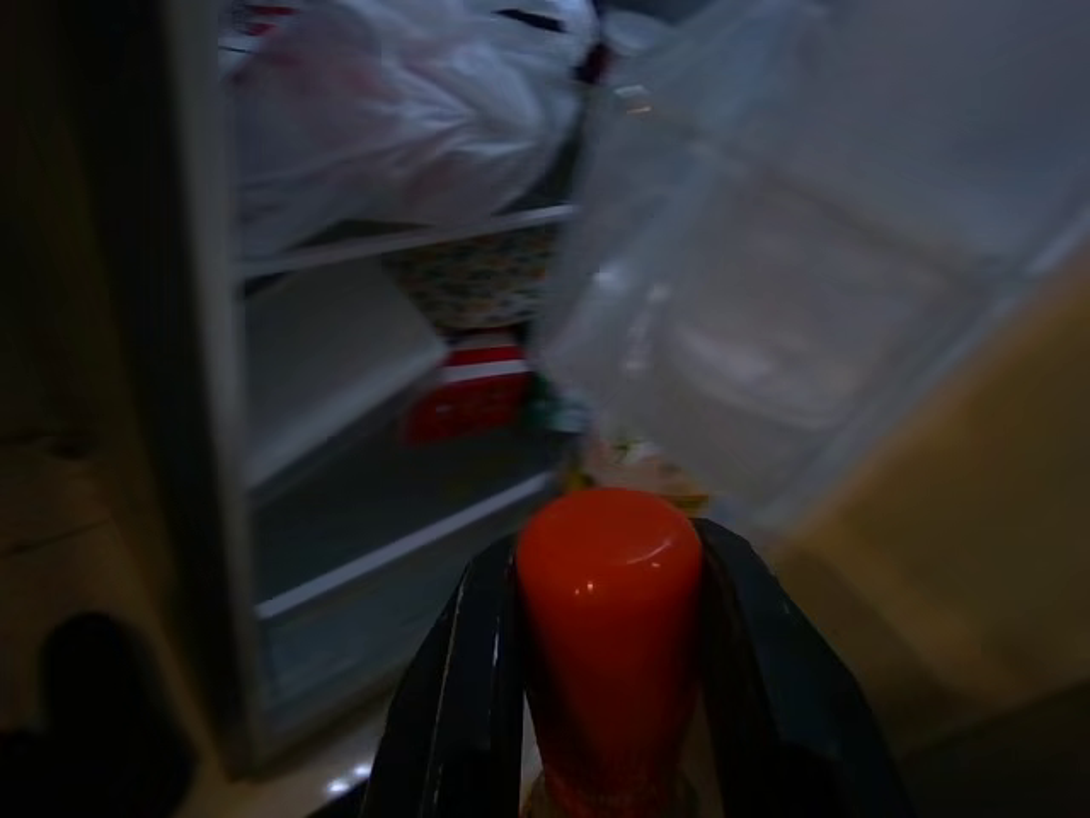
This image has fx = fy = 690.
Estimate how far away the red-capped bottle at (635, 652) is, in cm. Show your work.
Real span ≈ 2.1 cm
Edges: (532, 652), (695, 652)
Span in the image = 695 − 532 = 163 px
Depth = focal length × real span / span in the image = 690 × 2.1 / 163 = 8.9 cm
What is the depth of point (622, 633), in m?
0.083
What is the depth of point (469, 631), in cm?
7.8
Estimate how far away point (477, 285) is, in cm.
60.3
